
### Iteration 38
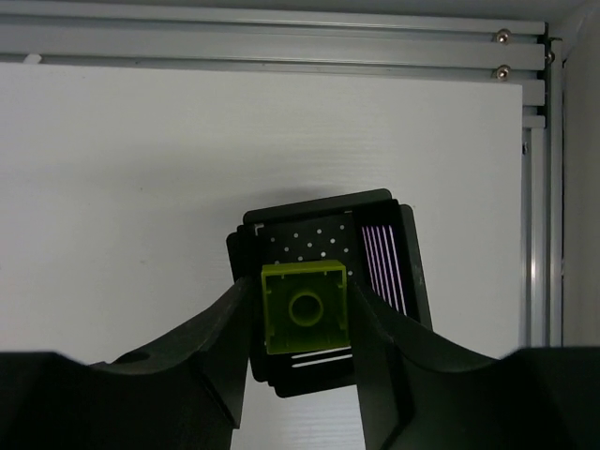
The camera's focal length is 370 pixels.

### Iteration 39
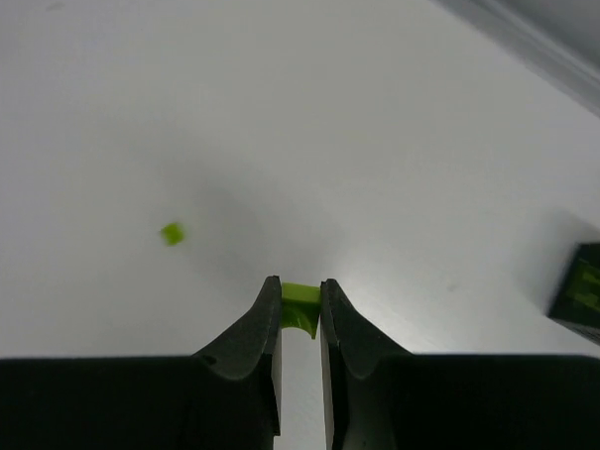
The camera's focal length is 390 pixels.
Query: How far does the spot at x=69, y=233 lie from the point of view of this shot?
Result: 0.360 metres
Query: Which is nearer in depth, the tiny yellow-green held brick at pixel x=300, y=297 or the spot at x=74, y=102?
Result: the tiny yellow-green held brick at pixel x=300, y=297
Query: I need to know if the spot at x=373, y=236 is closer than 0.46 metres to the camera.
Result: yes
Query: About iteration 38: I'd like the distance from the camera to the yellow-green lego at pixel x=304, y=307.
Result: 0.137 metres
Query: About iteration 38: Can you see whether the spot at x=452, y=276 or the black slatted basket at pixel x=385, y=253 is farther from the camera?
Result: the spot at x=452, y=276
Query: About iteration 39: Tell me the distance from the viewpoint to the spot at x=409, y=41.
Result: 0.367 metres
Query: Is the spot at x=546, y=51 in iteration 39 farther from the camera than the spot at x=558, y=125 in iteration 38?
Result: yes
